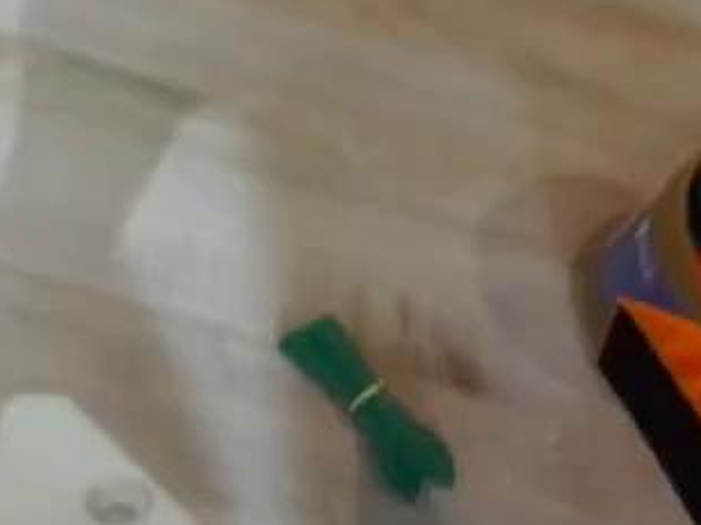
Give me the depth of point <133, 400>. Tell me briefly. Somewhere near 37.0 cm.
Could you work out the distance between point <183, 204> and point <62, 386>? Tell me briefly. Around 11.8 cm.
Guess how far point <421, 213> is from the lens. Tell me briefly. It's 47.3 cm away.
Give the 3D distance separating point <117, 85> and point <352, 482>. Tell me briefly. About 24.9 cm, straight-line.
